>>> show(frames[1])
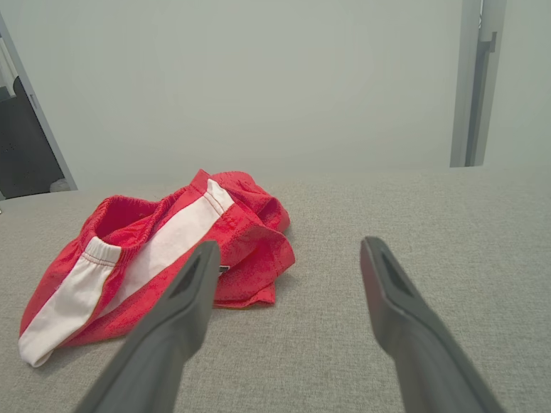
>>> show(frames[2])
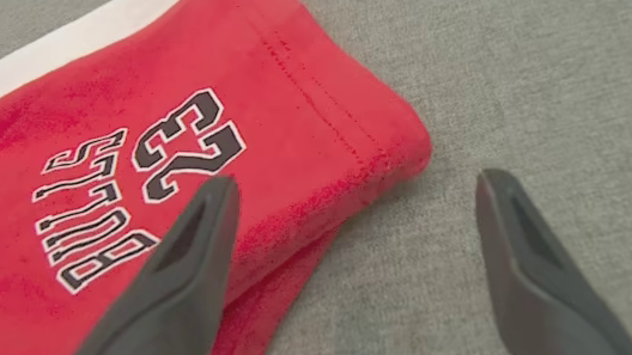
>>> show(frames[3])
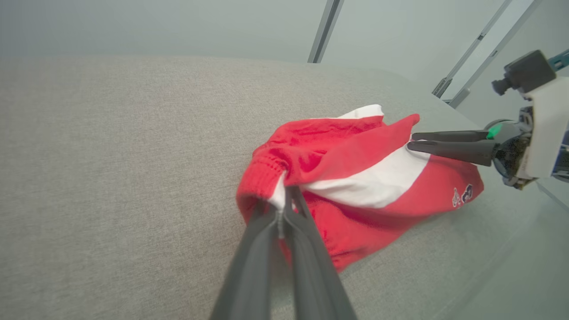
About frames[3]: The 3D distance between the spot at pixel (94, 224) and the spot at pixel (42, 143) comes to 9.7 centimeters.
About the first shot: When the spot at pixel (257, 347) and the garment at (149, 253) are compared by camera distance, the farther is the garment at (149, 253).
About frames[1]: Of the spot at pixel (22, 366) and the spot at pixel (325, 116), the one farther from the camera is the spot at pixel (325, 116).
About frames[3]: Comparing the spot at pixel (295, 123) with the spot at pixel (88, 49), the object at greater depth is the spot at pixel (88, 49).
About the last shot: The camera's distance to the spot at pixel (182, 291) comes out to 13.8 centimeters.
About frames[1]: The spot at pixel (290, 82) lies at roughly 70.9 centimeters from the camera.
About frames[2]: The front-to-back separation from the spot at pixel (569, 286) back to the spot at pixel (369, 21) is 10.6 centimeters.
